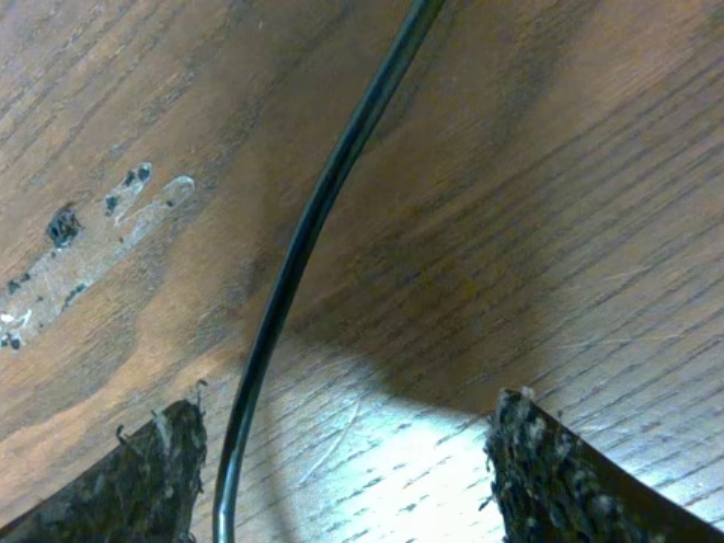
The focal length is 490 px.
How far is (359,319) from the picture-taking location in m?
0.12

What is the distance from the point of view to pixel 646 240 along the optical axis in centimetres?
10.1

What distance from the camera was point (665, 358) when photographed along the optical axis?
0.10 m

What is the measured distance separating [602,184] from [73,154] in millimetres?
129

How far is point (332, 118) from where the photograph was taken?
111mm

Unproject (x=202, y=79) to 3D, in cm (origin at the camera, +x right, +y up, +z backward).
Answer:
(-3.9, 4.7, -11.6)

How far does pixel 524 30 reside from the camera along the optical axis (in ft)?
0.33

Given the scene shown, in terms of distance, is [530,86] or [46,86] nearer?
[530,86]

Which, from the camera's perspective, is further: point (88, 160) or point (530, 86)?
point (88, 160)

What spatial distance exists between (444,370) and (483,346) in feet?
0.03

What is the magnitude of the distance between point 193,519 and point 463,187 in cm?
11.0

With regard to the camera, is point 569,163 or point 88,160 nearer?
point 569,163

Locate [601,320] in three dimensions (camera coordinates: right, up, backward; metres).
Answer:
(0.049, -0.010, -0.104)

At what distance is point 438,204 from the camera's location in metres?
0.11

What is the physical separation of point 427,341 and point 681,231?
2.17 inches

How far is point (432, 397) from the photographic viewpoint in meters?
0.11

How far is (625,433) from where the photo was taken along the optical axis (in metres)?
0.11

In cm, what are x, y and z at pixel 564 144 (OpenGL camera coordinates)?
(4.1, 2.6, -10.2)

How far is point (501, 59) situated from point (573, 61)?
0.01m

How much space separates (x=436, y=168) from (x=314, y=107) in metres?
0.03

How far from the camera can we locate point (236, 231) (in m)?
0.12
